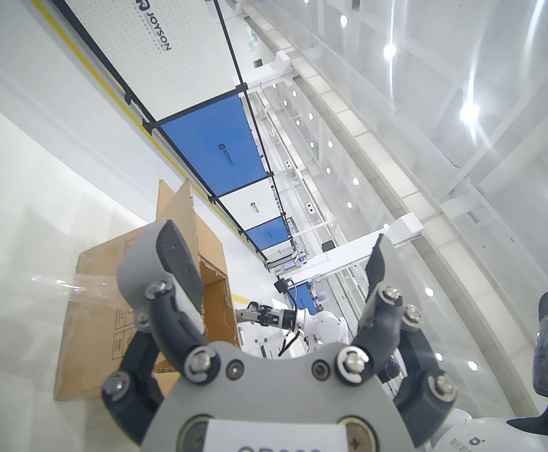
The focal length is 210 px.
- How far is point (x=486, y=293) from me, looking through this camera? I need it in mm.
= 5743
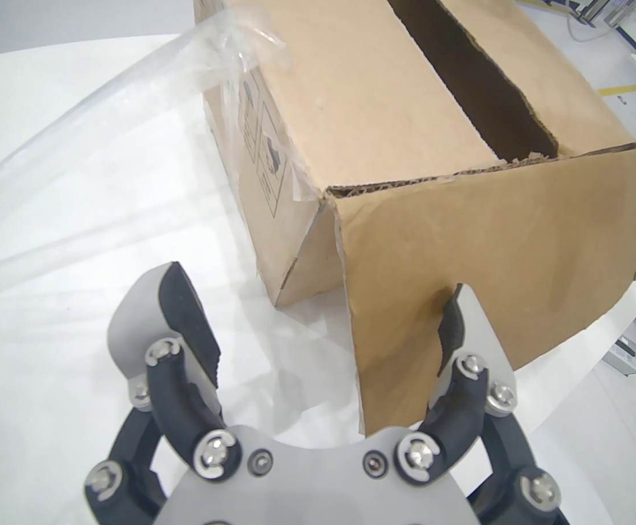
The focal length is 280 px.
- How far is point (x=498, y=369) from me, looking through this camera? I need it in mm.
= 81
